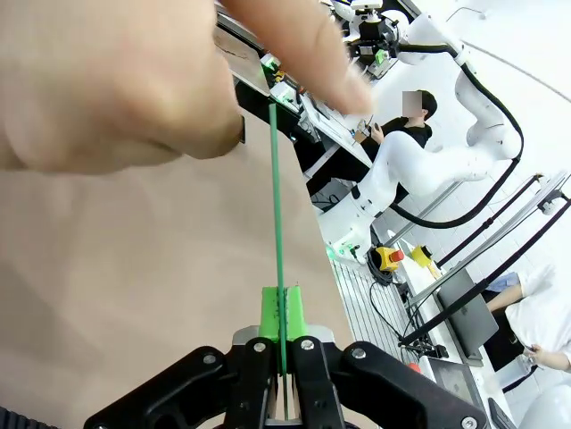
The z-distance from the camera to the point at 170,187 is 450 mm.
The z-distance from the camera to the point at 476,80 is 727 mm.
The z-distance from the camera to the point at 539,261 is 1939 mm.
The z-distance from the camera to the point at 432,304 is 1093 mm.
